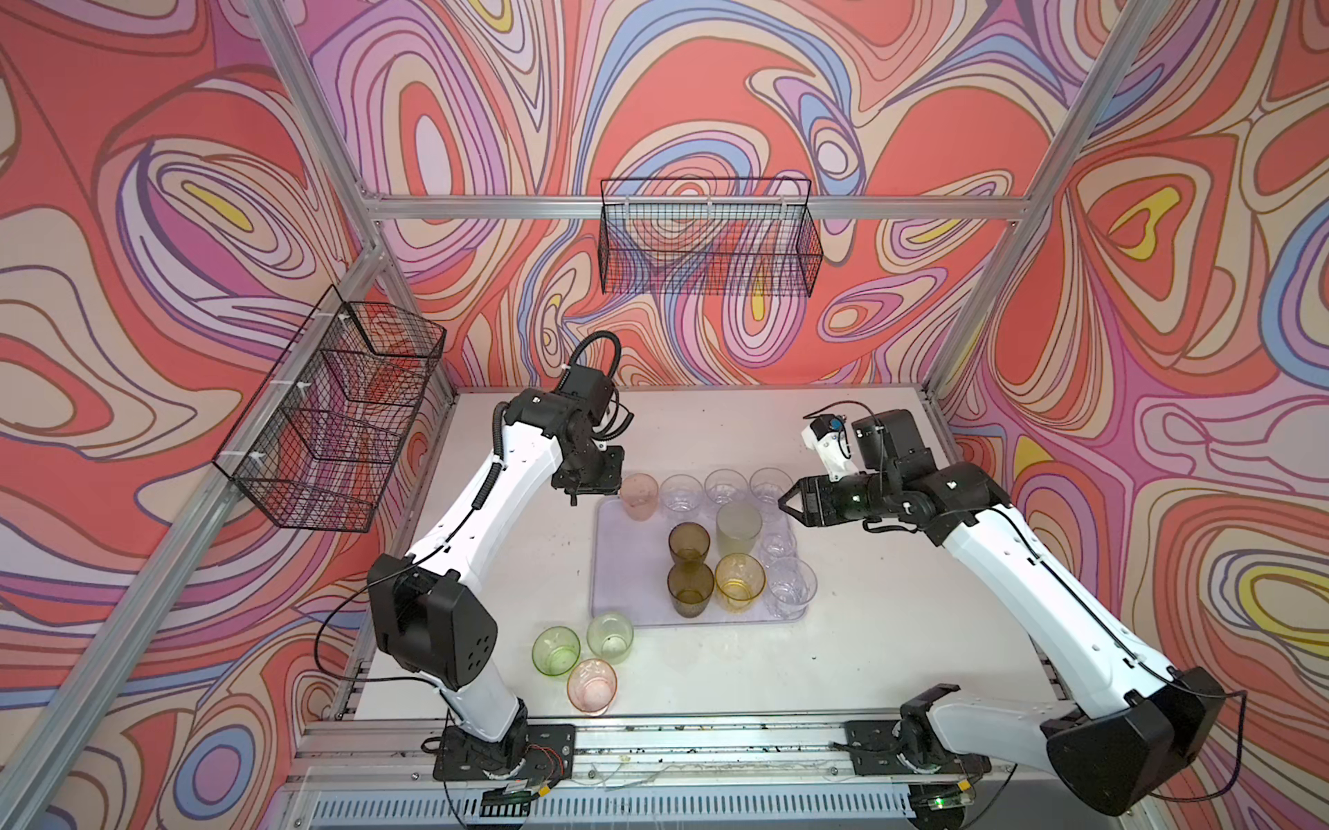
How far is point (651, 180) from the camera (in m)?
0.908
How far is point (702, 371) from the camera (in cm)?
124.8
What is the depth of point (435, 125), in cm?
82.7
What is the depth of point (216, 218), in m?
0.632
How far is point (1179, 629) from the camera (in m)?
0.664
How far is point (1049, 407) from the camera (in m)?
0.883
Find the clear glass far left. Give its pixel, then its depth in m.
(724, 485), 0.999 m
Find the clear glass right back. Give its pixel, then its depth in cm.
(765, 485), 98.6 cm
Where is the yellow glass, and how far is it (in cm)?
(740, 579), 90.6 cm
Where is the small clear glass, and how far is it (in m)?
(778, 543), 0.931 m
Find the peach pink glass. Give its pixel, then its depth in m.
(639, 492), 1.006 m
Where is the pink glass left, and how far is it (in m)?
(592, 685), 0.810 m
